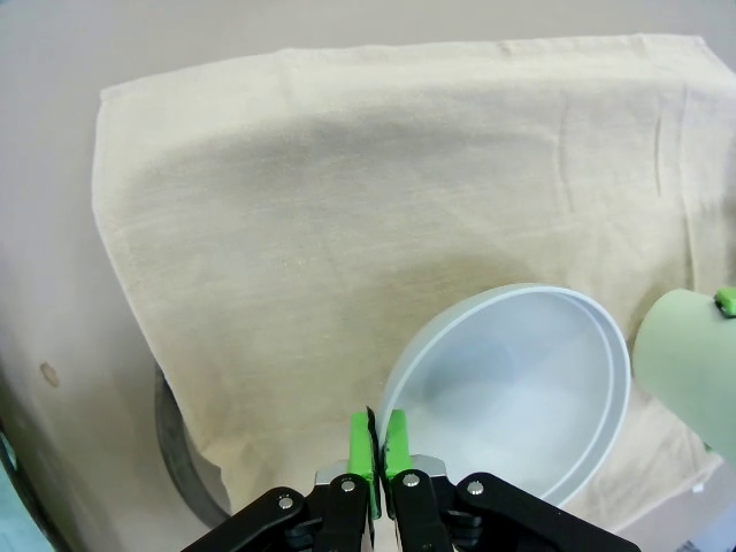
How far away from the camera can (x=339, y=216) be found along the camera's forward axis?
179mm

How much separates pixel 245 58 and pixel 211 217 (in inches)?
2.89

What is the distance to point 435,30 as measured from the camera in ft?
0.580

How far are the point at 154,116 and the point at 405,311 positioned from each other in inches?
5.67

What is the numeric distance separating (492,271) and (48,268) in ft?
0.703

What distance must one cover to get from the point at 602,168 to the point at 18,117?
0.998 ft

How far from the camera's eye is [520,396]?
168 millimetres

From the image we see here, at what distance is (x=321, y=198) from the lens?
177 millimetres

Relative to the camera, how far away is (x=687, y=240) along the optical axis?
227 mm

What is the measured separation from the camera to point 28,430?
167 millimetres

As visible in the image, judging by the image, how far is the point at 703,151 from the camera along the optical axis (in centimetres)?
21.3

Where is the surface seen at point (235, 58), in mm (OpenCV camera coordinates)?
(-57, -101, 161)

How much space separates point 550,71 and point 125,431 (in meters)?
0.292

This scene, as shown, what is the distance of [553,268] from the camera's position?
0.201 metres

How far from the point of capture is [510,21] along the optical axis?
0.183m

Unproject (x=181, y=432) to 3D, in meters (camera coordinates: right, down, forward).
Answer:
(-0.089, 0.073, 0.183)

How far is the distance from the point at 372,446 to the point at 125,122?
0.166 m

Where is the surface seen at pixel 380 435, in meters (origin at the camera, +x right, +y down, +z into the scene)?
(0.005, 0.047, 0.125)

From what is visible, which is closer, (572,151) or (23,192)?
(23,192)
